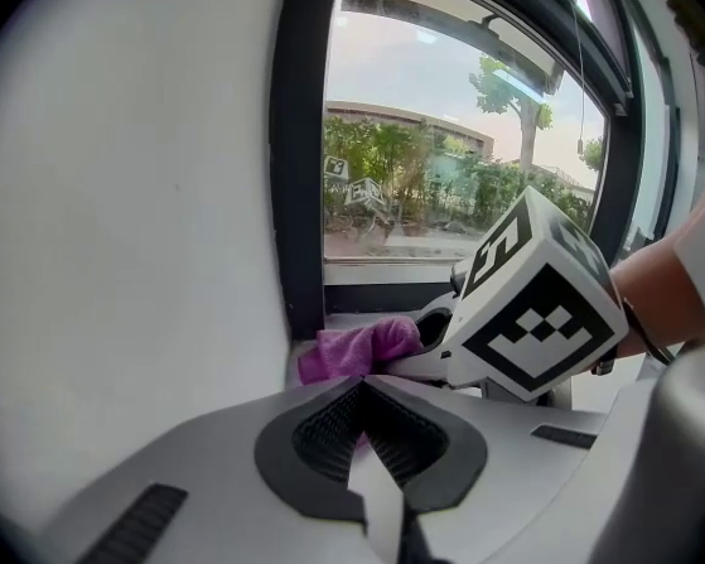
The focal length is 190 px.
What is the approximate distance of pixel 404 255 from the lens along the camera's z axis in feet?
1.157

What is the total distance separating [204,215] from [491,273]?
129mm

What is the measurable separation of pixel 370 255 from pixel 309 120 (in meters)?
0.242

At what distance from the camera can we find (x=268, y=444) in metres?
0.047

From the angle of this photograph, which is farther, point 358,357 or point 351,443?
point 358,357

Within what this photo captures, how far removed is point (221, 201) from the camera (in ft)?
0.262

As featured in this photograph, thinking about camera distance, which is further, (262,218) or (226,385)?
(262,218)

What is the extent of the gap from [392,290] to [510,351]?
0.211m

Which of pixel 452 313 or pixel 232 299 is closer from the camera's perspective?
pixel 232 299

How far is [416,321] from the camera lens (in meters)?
0.189

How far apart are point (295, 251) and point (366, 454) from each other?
19.7cm

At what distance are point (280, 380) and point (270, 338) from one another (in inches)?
2.05

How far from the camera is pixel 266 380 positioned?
13.6 cm

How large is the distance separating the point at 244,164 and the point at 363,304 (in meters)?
0.226

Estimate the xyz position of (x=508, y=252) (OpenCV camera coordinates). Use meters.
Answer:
(0.067, -0.013, 0.068)

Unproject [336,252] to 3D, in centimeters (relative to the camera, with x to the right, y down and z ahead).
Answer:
(-2.8, -5.0, 32.7)

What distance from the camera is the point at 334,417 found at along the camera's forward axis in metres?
0.076

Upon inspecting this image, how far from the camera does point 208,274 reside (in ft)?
0.241

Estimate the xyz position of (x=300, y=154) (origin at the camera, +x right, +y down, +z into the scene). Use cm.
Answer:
(-4.3, -10.4, 13.6)

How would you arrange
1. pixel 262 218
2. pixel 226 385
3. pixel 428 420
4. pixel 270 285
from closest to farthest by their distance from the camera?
pixel 428 420 < pixel 226 385 < pixel 262 218 < pixel 270 285

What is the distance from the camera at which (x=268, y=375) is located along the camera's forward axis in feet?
0.462

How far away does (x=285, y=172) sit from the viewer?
14.2cm

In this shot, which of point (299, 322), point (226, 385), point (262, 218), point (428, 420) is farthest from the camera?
point (299, 322)
